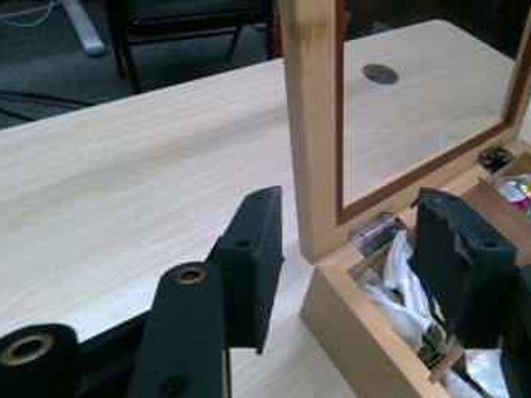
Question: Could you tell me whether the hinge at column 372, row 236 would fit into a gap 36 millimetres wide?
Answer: yes

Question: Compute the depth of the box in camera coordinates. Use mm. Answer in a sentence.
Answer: The box sits about 184 millimetres away.

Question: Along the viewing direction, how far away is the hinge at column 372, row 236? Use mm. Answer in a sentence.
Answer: Its depth is about 218 millimetres.

